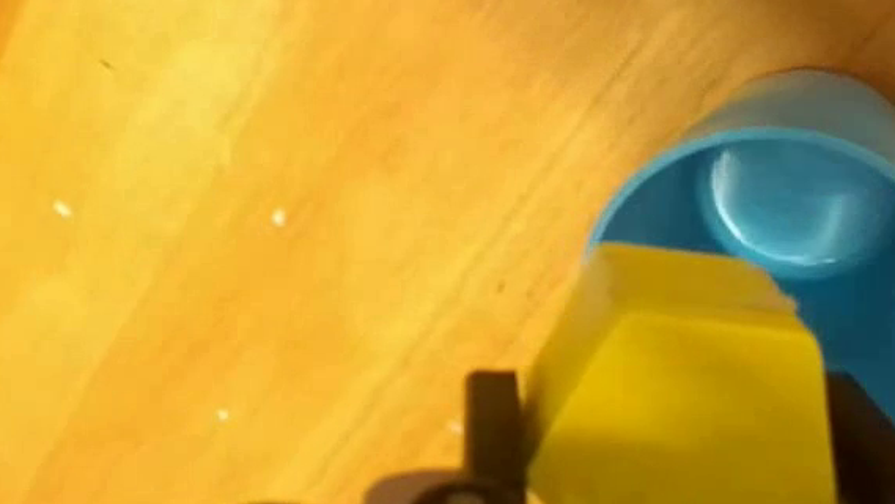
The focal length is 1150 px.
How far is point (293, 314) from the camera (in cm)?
37.8
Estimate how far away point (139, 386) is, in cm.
41.7
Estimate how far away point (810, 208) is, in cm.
29.8
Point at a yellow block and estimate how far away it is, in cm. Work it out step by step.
Position in the image: (685, 455)
Edges: (529, 427), (829, 427)
Apparent span = 829 - 529 = 300 px
Physical span: about 3.7 cm
Depth = focal length * physical span / apparent span = 1150 * 3.7 / 300 = 14.2 cm
